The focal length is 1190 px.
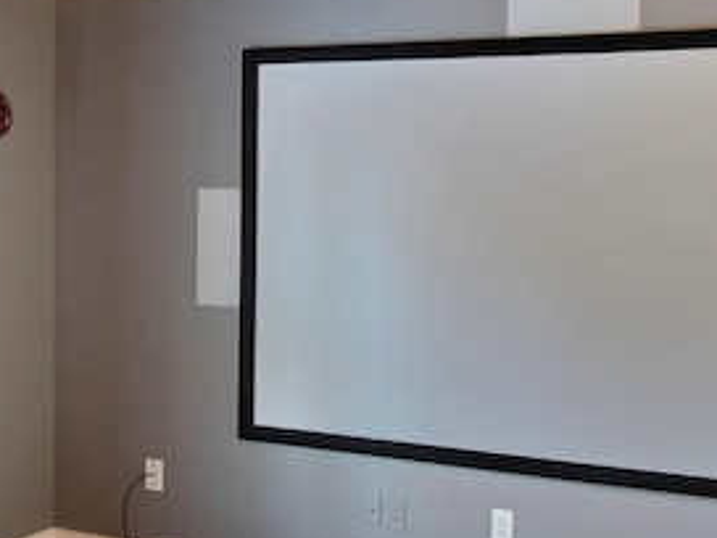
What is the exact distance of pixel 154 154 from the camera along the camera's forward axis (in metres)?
4.71

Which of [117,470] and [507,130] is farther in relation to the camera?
[117,470]

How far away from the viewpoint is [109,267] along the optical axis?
4833 millimetres

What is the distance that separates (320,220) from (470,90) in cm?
74

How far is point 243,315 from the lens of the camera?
454 centimetres

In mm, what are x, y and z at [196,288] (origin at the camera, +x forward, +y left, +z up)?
(4647, 638, -77)

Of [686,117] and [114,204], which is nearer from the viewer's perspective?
[686,117]

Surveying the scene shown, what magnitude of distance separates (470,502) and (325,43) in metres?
1.73

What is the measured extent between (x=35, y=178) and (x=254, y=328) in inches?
45.2

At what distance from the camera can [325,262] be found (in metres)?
4.39

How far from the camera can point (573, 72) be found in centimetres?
397

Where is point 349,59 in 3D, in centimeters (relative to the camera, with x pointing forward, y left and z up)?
(430, 3, 76)

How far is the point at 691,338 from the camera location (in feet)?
12.6

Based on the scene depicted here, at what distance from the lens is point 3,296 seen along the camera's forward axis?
4708 millimetres

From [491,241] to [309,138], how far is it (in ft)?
2.61

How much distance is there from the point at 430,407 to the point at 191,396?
3.32 ft

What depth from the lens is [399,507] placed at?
4326 mm

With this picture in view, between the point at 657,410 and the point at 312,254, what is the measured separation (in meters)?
1.35

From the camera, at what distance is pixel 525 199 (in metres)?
4.06

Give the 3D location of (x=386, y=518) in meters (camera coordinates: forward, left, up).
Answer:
(4.35, -0.10, -0.91)
